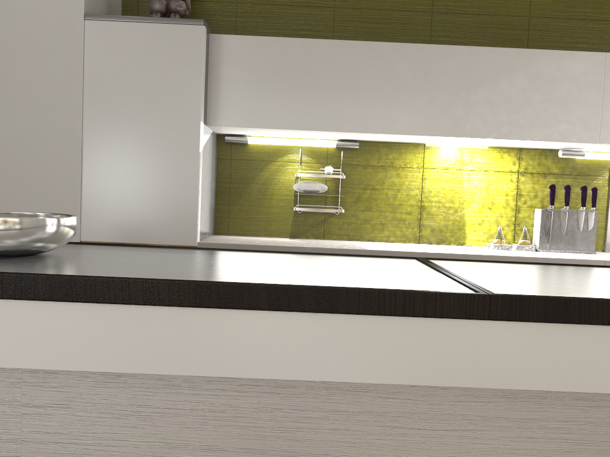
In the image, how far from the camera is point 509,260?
2.43m

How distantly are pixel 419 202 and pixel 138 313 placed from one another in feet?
6.78

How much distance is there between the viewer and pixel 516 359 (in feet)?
3.55

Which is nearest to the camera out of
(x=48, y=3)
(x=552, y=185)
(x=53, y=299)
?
(x=53, y=299)

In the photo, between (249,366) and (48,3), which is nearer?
(249,366)

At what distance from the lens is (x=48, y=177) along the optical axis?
2.39 m

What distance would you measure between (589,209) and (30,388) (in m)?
2.63

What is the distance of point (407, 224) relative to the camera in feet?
9.46

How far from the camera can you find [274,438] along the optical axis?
130 cm

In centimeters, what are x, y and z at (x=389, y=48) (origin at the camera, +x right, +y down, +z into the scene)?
(40, -85, 250)

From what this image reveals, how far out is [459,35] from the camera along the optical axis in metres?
2.82

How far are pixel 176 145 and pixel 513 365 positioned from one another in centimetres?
178

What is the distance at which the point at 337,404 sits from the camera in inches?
51.0

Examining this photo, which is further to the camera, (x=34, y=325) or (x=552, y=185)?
(x=552, y=185)

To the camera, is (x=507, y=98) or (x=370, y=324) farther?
(x=507, y=98)

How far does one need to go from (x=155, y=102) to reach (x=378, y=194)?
49.0 inches

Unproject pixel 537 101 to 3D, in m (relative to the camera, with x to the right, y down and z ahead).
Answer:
(1.11, -0.61, 2.52)

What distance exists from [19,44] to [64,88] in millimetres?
275

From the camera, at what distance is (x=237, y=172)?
286cm

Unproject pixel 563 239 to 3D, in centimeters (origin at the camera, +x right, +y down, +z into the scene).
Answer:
(134, 6, 274)

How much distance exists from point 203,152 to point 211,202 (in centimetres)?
35

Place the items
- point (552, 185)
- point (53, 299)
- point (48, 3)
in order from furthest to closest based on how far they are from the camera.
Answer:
point (552, 185)
point (48, 3)
point (53, 299)

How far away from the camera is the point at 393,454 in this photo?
130 centimetres
